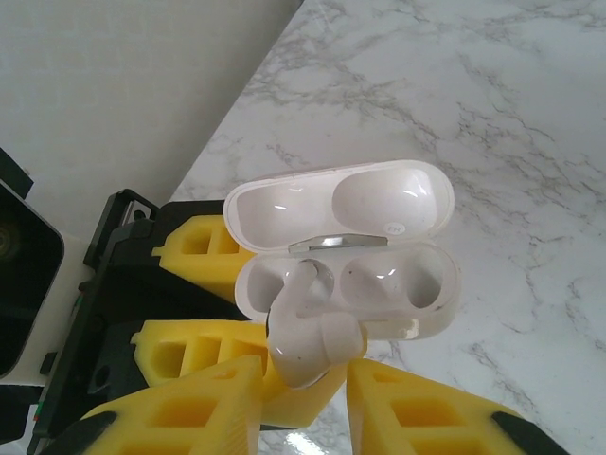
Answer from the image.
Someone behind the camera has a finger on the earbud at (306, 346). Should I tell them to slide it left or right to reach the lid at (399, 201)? right
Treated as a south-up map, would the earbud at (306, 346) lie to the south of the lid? no
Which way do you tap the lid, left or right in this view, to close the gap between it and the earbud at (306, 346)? left
